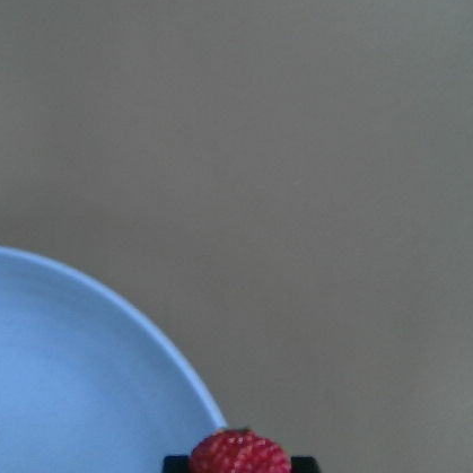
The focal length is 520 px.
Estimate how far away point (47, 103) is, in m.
0.232
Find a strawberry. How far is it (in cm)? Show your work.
Position in the image: (229, 450)
Edges: (192, 450), (283, 450)
Apparent span = 283 - 192 = 91 px
Actual span ≈ 2.2 cm
Depth = focal length * actual span / apparent span = 520 * 2.2 / 91 = 12.6 cm
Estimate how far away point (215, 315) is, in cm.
21.3
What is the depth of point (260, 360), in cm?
20.9
